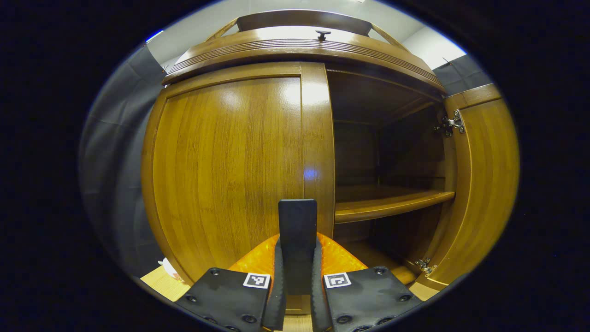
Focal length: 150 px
Out of the spot at pixel <268, 253> and the spot at pixel <344, 151>, which is closer in?
[A] the spot at pixel <344, 151>
[B] the spot at pixel <268, 253>
-> B
what depth is the spot at pixel <380, 234> at
[A] 0.421m
[B] 0.280m
-> A
Distance of the spot at pixel <261, 91> from the lens?
[A] 0.083m
[B] 0.151m
-> B
depth from camera for the spot at pixel <298, 251>
[A] 0.369m
[B] 0.105m
[C] 0.196m
[D] 0.056m
-> B
I'd like the distance from the camera to the spot at pixel <174, 165>.
[A] 0.298m
[B] 0.142m
-> B
depth of the spot at pixel <241, 184>
[A] 0.223m
[B] 0.064m
[C] 0.147m
[D] 0.097m
-> C
Kindly provide the distance between the spot at pixel <344, 151> and the spot at pixel <261, 91>.
[A] 0.645m
[B] 0.984m
[C] 0.423m
[D] 1.500m
-> C
Estimate the true distance between the spot at pixel <241, 184> and the spot at pixel <174, 165>.
[A] 0.160m
[B] 0.101m
-> B
